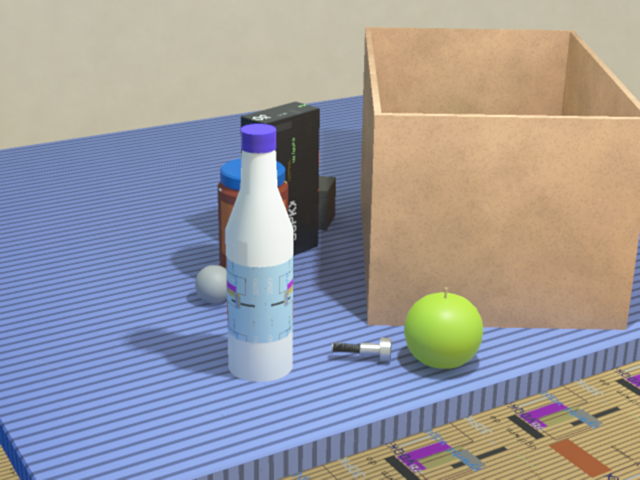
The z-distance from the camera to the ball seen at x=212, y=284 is 113 cm.
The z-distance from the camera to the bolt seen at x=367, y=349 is 104 cm.
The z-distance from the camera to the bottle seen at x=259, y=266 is 96 cm.
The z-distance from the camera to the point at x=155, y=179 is 150 cm.
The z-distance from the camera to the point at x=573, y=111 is 134 cm.
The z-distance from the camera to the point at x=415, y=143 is 104 cm.
